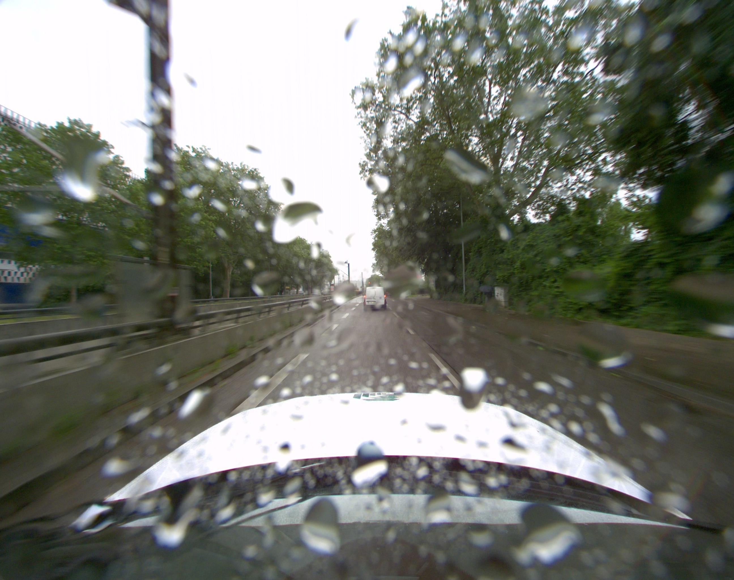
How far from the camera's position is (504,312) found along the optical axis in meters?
15.2

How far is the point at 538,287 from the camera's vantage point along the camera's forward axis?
1429 cm

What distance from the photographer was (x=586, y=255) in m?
14.1

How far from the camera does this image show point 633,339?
707cm

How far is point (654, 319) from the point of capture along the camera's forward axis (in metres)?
8.54

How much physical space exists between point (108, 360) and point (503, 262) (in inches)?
868

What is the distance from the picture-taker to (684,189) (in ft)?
25.1

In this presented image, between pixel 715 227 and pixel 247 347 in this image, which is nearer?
pixel 247 347

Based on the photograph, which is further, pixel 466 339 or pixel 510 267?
pixel 510 267

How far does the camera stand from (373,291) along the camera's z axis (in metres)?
19.9

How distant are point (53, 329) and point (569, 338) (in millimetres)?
16644

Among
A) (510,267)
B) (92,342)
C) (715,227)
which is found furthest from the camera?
(510,267)

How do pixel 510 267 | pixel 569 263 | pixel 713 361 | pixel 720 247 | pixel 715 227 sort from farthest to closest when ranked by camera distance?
1. pixel 510 267
2. pixel 569 263
3. pixel 715 227
4. pixel 720 247
5. pixel 713 361

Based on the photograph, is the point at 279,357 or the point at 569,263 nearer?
the point at 279,357

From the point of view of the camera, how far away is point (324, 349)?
7.10 metres

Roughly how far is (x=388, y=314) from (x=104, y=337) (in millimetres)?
13052

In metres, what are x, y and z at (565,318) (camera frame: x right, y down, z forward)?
(8.62, 1.32, 12.24)

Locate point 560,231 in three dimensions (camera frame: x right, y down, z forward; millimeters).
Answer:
(10203, -3030, 14868)

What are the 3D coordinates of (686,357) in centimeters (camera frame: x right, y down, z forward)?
(606, 131, 530)

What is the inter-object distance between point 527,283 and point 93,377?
20730mm

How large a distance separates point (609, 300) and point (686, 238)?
9.15ft

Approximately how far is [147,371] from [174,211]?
2.48m

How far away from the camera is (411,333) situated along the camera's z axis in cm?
953
